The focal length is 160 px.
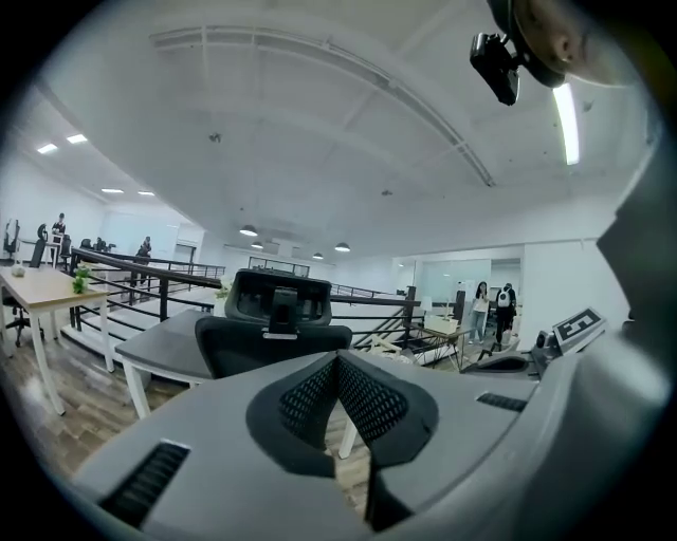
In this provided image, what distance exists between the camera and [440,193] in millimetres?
3116

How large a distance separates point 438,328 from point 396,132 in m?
2.819

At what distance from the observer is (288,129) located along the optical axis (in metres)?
2.019

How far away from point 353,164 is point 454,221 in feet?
8.348

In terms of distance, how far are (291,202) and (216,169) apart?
6.669ft

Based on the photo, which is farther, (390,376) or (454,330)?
(454,330)

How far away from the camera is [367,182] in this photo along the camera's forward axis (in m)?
3.212

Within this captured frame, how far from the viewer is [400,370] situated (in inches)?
2.77

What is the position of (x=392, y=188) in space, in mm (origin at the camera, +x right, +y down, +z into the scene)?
(1234, -1856, 3295)

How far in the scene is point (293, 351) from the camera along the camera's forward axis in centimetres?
45.5

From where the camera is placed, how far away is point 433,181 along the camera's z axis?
9.149 ft

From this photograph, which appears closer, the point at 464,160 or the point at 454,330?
the point at 454,330

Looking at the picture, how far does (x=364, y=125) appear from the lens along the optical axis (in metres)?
1.913

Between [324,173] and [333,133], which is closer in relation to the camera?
[333,133]

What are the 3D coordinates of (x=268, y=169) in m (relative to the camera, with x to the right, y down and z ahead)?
(-1.490, -2.128, 2.885)

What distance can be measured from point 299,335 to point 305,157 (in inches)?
128.38

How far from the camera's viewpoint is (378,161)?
2.604 metres
